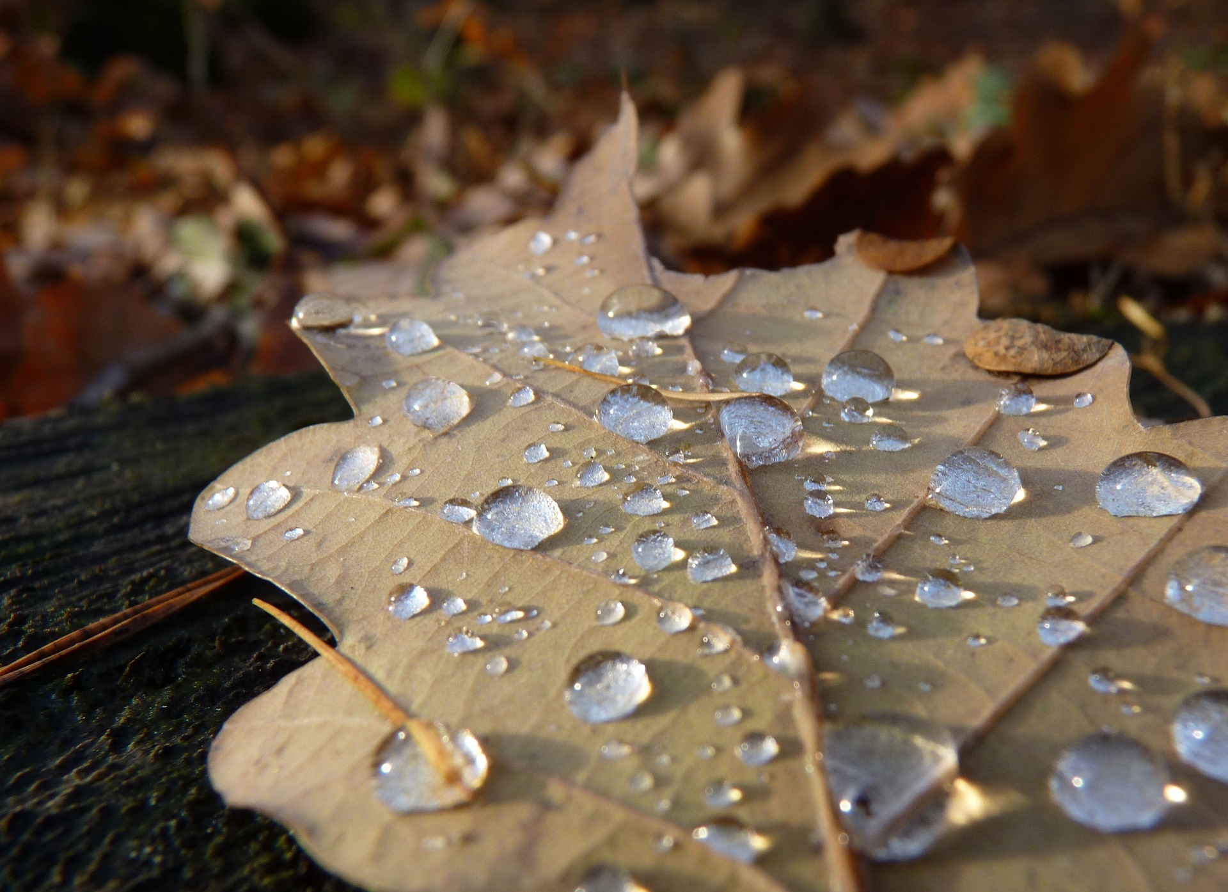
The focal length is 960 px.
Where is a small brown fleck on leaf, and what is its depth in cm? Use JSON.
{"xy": [1031, 348], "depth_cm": 8.0}
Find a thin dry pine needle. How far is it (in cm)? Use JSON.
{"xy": [375, 697], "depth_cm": 5.8}
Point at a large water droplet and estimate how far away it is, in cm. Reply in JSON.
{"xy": [889, 780], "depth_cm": 5.0}
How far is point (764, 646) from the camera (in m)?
0.058
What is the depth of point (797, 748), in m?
0.052
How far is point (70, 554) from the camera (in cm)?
8.6
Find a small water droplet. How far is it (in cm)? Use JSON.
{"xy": [1110, 784], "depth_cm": 5.0}
